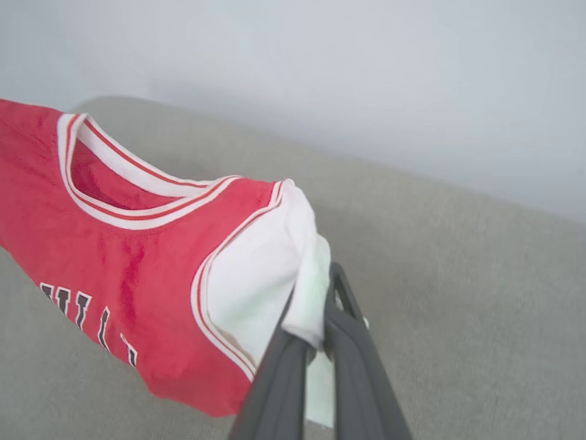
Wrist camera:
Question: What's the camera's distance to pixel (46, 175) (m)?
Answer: 0.243 m

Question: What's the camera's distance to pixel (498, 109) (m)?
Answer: 0.403 m

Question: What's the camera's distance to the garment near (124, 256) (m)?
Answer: 0.221 m

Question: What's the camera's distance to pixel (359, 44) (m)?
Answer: 0.411 m

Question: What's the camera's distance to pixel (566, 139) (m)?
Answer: 0.392 m

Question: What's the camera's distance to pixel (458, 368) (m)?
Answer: 0.254 m

